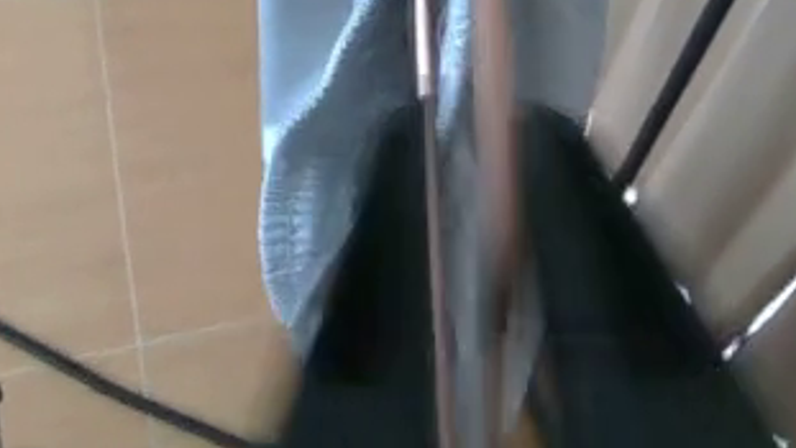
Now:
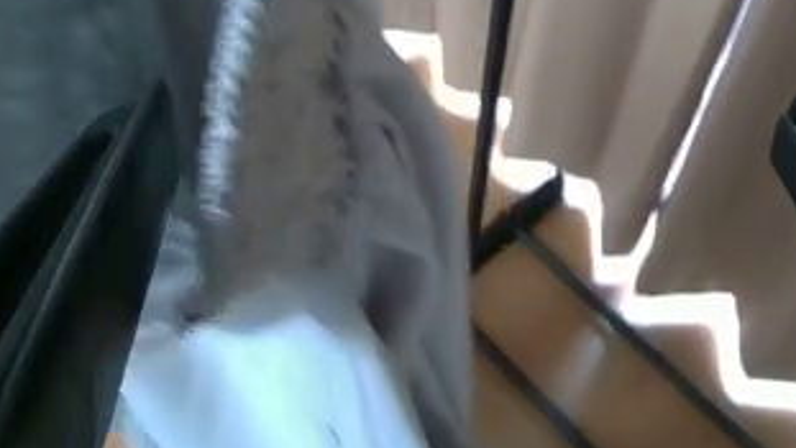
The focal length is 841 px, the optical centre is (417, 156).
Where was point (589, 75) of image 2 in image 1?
[721, 196]
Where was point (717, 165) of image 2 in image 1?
out of view
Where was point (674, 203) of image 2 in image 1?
[758, 340]
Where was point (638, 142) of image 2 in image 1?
[744, 272]
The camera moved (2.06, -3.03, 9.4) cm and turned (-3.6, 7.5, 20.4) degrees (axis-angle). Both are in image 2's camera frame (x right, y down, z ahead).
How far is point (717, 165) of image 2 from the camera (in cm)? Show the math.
Match in image 1: out of view, so can't triangulate
Depth ≈ 86.1 cm
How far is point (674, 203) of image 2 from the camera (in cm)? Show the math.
Match in image 1: (758, 340)
Lens distortion: small
Corrected for the turn = (758, 340) rotated by (3.6, -7.5, -20.4) degrees = (666, 175)
Parallax in y = 175 − 203 = -28 px
Pixels from centre = 175 − 156 = 19 px
Depth = (focal length × move down − pixels from centre × move ahead) ÷ parallax = (841 × (-3.03) − 19 × 9.4) ÷ (-28) = (-2548.23 − 178.6) ÷ (-28) = -2726.83 ÷ (-28) = 97.4 cm
